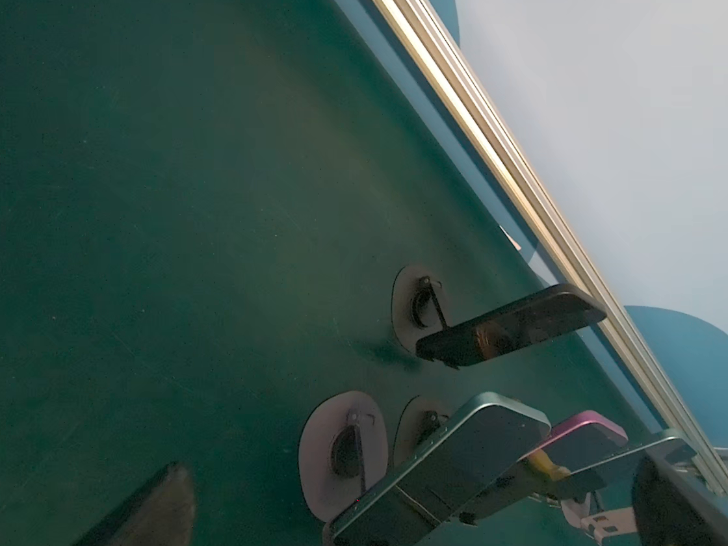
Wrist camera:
<question>What direction should the gripper shift laterally to get farther from the black phone at (558,308)?</question>
<answer>Left.</answer>
<question>To move the black phone at (558,308) onto the spot where the teal phone at (493,430) is, which way and how far in camera left/right, up/down and forward/back? Round it.</question>
<answer>Left: 6 centimeters, down: 5 centimeters, back: 7 centimeters.</answer>
